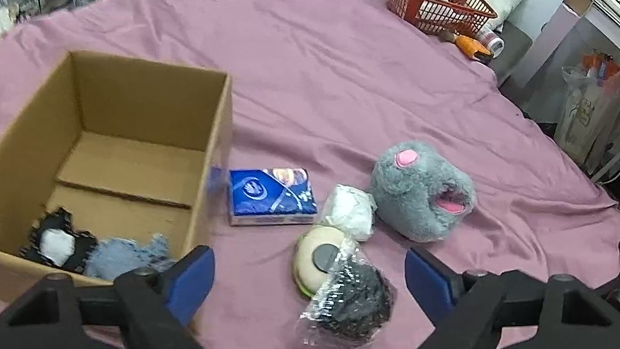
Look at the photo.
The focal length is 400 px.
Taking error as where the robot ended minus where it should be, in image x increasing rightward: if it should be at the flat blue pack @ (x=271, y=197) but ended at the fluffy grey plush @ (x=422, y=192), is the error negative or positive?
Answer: positive
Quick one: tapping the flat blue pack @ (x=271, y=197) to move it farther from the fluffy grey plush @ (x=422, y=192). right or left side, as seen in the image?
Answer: right
